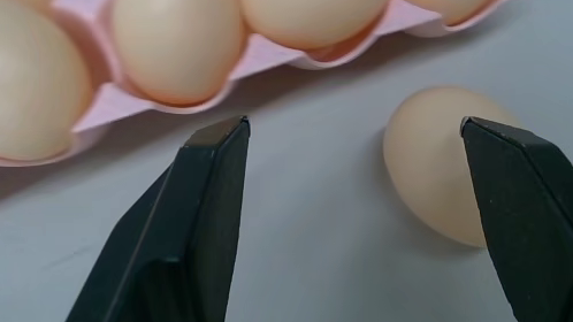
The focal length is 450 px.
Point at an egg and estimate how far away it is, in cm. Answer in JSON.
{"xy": [442, 162], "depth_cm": 10.9}
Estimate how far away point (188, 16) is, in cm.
12.2
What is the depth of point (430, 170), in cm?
11.0
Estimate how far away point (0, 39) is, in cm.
11.3
